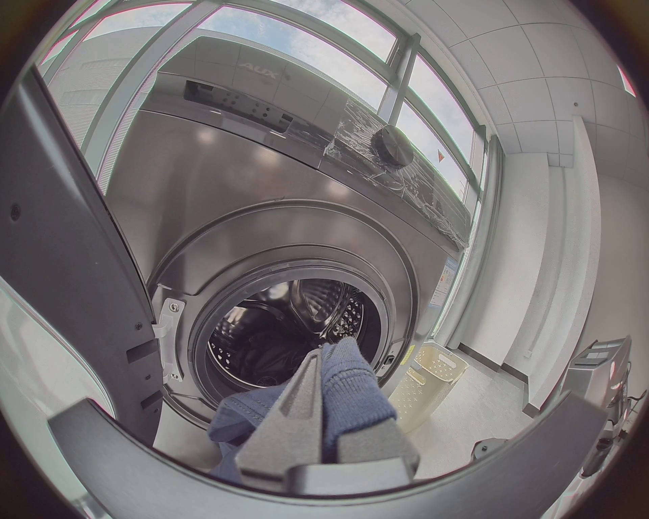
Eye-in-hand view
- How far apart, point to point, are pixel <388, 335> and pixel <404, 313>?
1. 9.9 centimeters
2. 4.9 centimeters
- 2
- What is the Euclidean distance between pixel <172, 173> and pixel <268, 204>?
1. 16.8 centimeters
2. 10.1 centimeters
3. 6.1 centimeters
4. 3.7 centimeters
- 2
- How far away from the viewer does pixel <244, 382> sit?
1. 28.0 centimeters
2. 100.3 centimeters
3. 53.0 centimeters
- 1
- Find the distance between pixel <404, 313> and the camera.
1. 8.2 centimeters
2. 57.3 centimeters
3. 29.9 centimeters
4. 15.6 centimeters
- 3
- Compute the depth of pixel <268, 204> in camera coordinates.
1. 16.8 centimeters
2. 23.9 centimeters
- 1
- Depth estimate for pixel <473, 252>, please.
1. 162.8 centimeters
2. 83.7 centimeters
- 1
